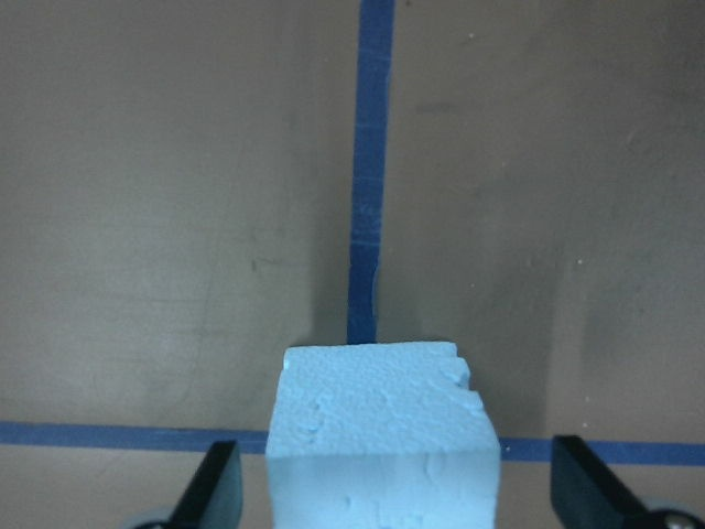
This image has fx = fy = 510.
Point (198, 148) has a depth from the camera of 15.9 cm.
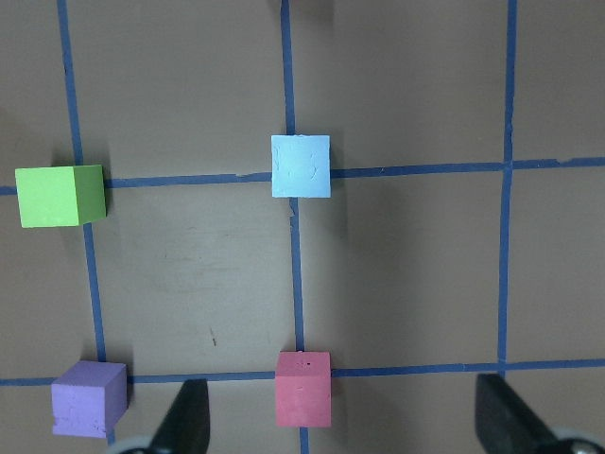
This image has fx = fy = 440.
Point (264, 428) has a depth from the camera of 54.6 cm.
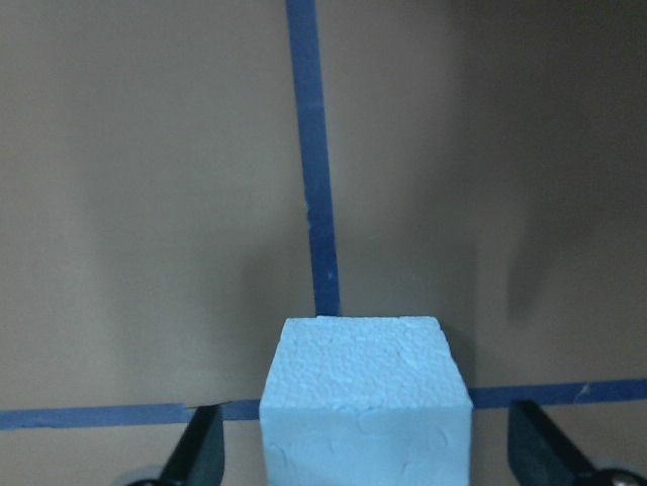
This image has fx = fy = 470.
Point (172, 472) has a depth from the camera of 11.1 cm.
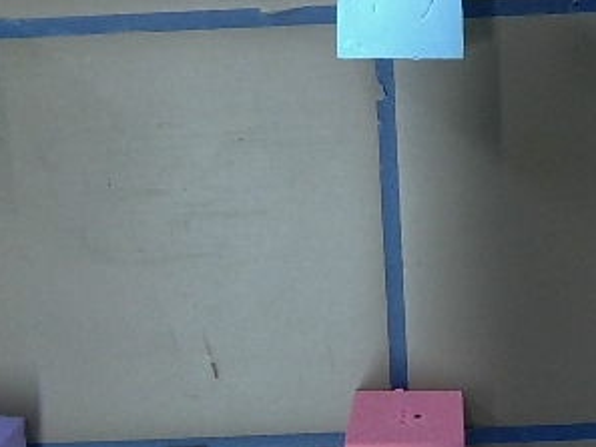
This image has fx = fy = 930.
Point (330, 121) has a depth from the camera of 49.9 cm.
